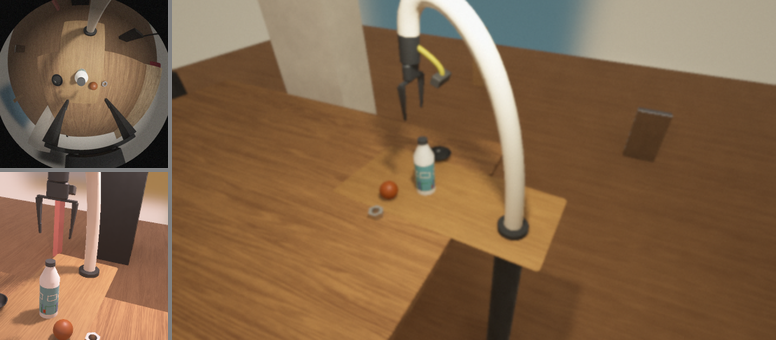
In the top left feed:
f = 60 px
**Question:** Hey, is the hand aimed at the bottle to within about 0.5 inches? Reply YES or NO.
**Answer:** NO

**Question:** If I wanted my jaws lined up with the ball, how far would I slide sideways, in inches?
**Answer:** right 2.3

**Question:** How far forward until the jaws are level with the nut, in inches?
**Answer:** 10.5

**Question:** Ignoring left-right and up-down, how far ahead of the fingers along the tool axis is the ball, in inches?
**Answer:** 8.7

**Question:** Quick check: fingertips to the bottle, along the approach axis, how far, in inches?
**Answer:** 3.3

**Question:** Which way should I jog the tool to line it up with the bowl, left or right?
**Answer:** left

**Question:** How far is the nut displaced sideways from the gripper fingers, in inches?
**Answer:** right 6.3

